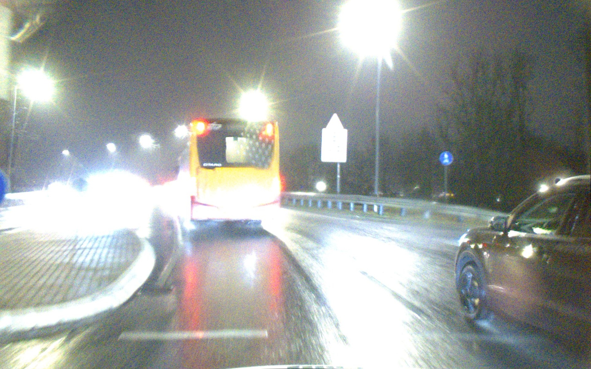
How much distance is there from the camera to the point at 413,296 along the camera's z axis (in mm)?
6636

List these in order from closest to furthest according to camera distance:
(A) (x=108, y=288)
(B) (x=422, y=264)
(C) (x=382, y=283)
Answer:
(A) (x=108, y=288) → (C) (x=382, y=283) → (B) (x=422, y=264)

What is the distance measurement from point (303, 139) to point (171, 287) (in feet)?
62.6

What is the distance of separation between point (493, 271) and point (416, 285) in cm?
215

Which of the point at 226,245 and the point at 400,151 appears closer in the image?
the point at 226,245

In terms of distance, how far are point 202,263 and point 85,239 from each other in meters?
2.93

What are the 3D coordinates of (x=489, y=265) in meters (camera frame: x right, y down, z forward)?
(2.04, 0.86, 5.35)

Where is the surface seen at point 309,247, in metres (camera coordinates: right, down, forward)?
(0.20, 1.41, 11.18)

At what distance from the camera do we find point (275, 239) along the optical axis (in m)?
13.0

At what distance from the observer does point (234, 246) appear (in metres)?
13.3

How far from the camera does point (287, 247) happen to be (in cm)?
1130

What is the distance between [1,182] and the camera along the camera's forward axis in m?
5.84

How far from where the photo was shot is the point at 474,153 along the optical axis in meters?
24.0

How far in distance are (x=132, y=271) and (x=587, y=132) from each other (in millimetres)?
23600

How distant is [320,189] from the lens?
25.8 m

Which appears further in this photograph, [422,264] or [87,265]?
[422,264]

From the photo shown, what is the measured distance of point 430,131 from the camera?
24454mm

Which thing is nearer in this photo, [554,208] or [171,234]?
[554,208]

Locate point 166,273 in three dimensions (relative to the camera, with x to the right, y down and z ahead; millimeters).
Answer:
(-2185, 1430, 8089)

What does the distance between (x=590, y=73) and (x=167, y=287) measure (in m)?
24.4

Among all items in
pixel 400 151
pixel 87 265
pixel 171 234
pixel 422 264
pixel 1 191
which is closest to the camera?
pixel 1 191

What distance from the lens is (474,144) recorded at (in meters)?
24.0

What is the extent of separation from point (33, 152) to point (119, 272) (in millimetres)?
2304
